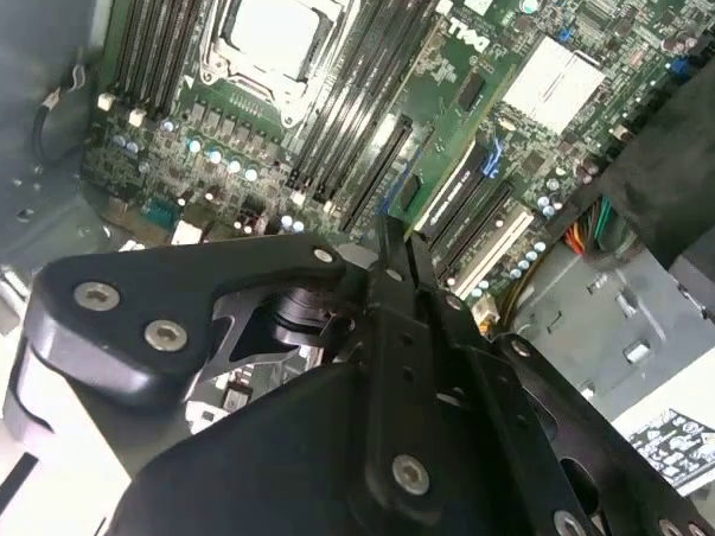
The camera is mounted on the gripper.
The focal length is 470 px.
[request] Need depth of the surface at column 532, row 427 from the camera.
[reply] ~3.4 in
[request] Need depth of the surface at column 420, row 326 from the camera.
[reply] ~4.1 in
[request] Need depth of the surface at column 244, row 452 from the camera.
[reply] ~2.6 in
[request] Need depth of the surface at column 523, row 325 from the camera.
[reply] ~13.0 in
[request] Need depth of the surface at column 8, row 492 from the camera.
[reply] ~52.3 in
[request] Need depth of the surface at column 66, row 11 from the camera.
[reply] ~9.8 in
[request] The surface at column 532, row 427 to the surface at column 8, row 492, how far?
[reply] ~67.7 in
